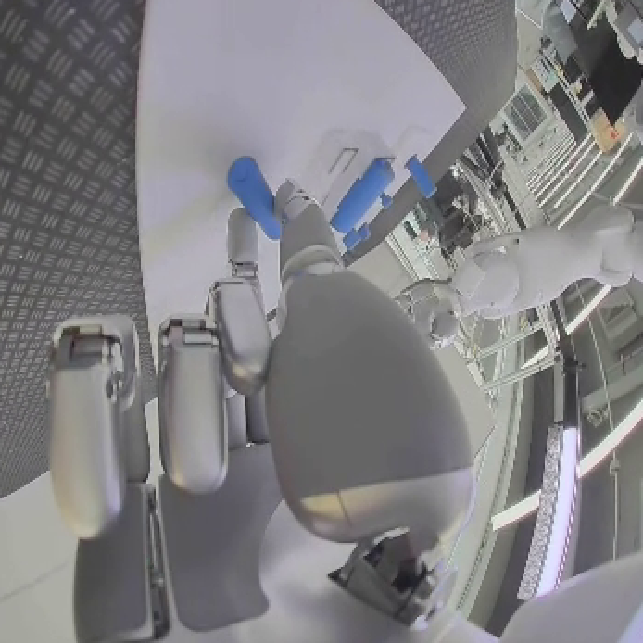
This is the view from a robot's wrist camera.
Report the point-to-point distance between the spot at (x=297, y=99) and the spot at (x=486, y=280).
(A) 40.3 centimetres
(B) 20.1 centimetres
A
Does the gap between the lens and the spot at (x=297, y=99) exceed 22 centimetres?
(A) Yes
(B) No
B
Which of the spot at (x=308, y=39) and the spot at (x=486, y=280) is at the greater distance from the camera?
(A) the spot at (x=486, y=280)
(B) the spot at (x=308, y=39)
A
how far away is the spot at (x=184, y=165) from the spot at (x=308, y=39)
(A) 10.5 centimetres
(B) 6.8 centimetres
B
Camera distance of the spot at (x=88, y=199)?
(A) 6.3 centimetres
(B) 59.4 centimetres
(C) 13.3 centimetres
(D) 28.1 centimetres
A
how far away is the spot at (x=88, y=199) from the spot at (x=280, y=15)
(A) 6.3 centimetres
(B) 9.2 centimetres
B
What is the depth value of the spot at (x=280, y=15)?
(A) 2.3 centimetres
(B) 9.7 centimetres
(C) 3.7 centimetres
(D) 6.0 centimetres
D
